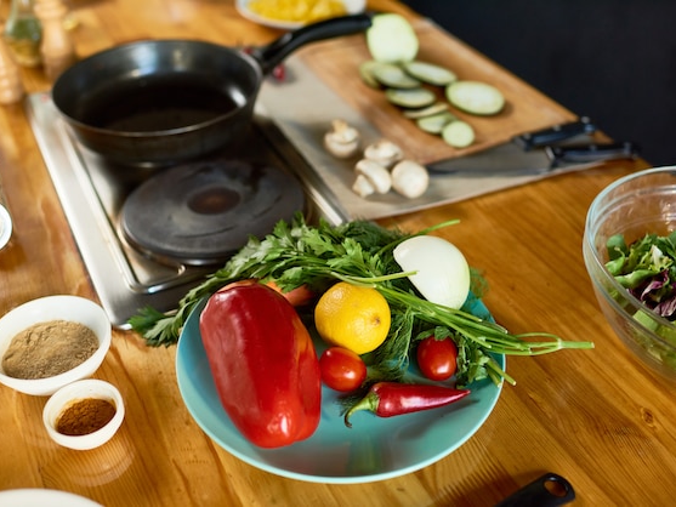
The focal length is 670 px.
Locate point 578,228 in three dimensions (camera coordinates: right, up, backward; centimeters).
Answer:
(39, 4, -109)

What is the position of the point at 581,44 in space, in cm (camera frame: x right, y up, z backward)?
(87, 75, -239)

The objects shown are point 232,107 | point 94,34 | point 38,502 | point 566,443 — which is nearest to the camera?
point 38,502

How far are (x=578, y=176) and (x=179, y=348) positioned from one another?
2.61 ft

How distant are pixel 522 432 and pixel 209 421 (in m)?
0.36

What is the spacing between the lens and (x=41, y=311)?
2.79 ft

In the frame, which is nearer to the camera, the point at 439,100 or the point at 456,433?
the point at 456,433

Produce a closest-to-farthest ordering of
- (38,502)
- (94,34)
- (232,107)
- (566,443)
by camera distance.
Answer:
(38,502), (566,443), (232,107), (94,34)

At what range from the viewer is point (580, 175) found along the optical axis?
1218mm

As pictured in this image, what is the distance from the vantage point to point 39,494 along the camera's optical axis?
64 centimetres

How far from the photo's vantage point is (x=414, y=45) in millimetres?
1516

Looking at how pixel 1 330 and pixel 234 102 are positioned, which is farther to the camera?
pixel 234 102

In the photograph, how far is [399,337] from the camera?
31.0 inches

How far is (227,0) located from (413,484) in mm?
1530

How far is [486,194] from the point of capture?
1.17 metres

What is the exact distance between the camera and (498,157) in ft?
4.16

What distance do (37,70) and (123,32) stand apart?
252 millimetres

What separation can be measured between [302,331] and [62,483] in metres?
0.30

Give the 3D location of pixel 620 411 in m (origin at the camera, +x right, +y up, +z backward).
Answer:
(0.34, -0.19, -0.80)

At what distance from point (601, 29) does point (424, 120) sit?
133 cm

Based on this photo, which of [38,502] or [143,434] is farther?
[143,434]

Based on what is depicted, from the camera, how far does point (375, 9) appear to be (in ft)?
6.07

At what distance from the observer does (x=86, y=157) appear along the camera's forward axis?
1.24m
